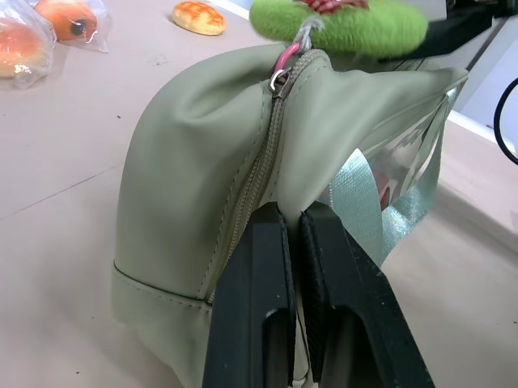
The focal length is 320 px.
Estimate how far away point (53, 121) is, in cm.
28.7
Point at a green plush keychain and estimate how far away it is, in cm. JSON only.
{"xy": [378, 28], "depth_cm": 13.0}
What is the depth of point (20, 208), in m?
0.213
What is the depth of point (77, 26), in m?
0.394
